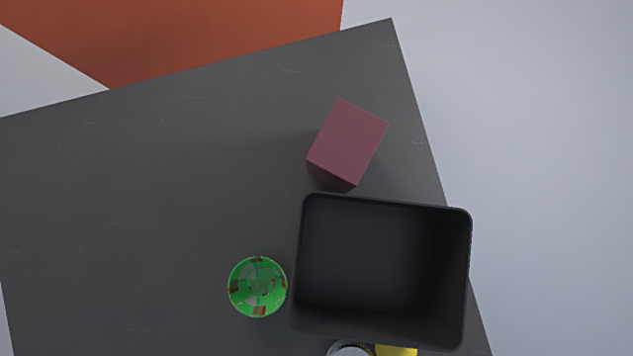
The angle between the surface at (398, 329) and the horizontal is 90°.
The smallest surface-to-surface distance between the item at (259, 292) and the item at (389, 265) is 9 mm.
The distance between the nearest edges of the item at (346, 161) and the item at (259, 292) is 157 mm.
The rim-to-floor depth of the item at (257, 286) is 43 mm.
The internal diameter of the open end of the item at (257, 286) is 93 mm.
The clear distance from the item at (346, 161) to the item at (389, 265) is 11 mm.
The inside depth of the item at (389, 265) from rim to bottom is 160 mm.
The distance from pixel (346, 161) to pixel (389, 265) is 254 mm.
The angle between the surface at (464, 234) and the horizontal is 90°.
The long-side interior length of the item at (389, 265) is 227 mm.
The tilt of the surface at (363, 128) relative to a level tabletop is 0°.
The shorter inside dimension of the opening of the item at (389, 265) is 183 mm.
